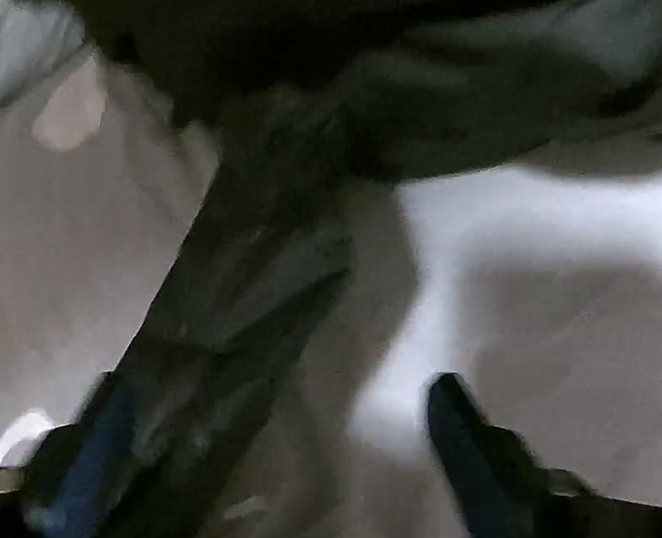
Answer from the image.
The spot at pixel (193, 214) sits 10in from the camera.
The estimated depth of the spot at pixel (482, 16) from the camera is 4in.
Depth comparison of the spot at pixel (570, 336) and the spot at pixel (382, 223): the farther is the spot at pixel (382, 223).
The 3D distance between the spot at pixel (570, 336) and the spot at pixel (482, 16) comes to 4in.
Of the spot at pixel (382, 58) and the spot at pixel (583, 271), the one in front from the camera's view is the spot at pixel (382, 58).
